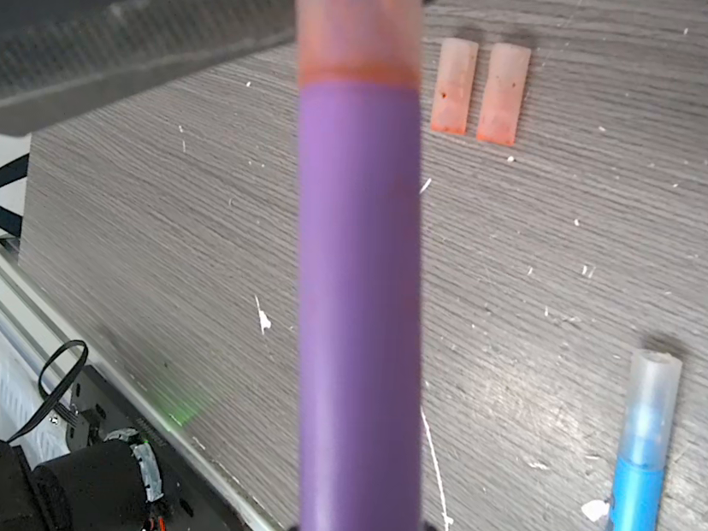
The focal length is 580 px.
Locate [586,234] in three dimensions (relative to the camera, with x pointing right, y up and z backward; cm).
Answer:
(9.0, 1.1, -21.8)

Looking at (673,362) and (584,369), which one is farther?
(584,369)

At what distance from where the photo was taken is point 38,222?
21.30 inches

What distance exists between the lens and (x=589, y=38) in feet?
0.69

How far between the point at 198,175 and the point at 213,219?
0.03 metres

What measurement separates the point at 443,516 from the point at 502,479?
0.04 m

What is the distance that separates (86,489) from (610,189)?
34.2cm

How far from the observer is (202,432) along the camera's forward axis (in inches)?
15.42

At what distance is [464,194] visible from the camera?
25.1 cm

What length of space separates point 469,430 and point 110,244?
324 millimetres

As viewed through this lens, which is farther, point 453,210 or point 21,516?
point 21,516

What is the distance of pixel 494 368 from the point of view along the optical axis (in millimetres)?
250

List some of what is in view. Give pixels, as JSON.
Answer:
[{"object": "cap", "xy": [358, 17]}]

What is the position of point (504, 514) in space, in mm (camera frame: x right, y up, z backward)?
(65, -99, -253)

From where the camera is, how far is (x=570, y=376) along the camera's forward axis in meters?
0.23

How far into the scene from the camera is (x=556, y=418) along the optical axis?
0.23 meters

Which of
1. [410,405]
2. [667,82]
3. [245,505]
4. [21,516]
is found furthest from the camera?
[245,505]

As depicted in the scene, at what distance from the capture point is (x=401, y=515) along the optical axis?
8.1 cm
